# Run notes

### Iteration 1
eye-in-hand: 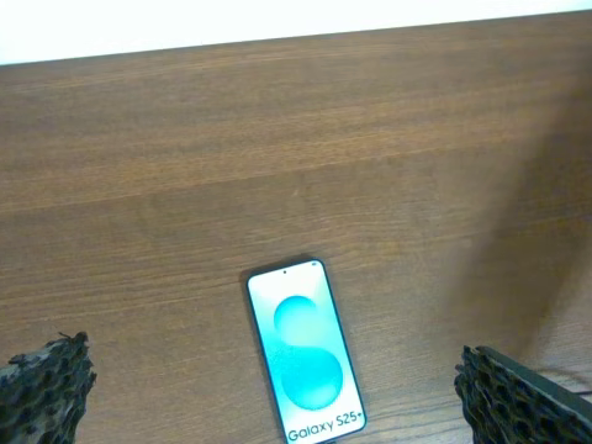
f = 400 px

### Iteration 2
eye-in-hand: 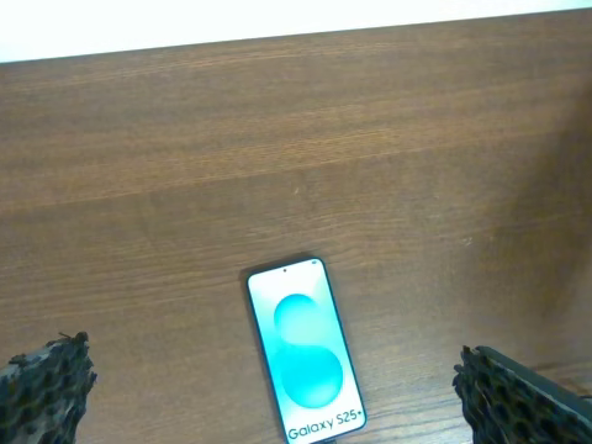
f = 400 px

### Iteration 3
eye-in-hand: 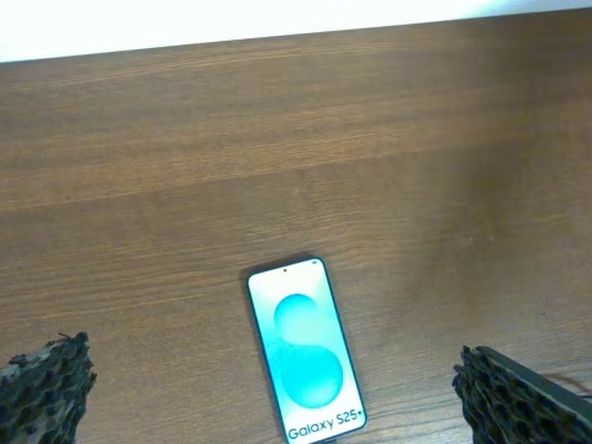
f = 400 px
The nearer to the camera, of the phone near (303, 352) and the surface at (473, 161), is the phone near (303, 352).
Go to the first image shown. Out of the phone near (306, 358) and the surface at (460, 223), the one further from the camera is the surface at (460, 223).
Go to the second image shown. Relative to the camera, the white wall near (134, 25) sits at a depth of 36.5 centimetres.
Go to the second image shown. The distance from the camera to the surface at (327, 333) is 36.8 centimetres.
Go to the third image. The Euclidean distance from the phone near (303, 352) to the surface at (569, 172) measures 35.3 centimetres.
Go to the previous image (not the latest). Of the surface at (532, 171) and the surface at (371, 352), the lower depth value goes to the surface at (371, 352).
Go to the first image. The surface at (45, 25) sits 34.0 centimetres from the camera.
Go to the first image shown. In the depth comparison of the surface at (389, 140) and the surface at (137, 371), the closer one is the surface at (137, 371).
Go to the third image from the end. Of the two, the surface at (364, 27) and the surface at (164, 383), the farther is the surface at (364, 27).
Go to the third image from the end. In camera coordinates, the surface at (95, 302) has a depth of 35.1 centimetres.
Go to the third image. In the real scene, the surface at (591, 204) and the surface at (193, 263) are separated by 43.1 centimetres, point to point.
